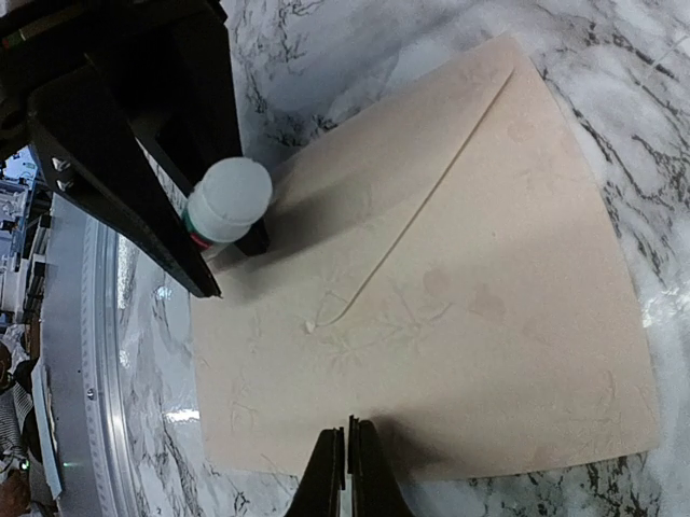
- How far off is the surface at [596, 106] from whoever took this picture? Round it.
- 7 centimeters
- How far off is the surface at [411, 68] from whoever took this picture? Round it.
- 11 centimeters
- How far off is the surface at [437, 452] from whoever took this picture? Round it.
- 8 centimeters
- How far off is the surface at [85, 275] from whoever took this picture? Round it.
- 32 centimeters
- How far off is the surface at [395, 445] from whoever took this picture? Round it.
- 9 centimeters
- How far off is the surface at [512, 238] from whoever took this picture? Round it.
- 8 centimeters
- Work out how far the surface at [534, 58] is from the camera's viewpoint. Round it.
- 8 centimeters
- In three-dimensional space, how far apart are the surface at [596, 106] and the surface at [512, 238]? Round it.
- 4 centimeters
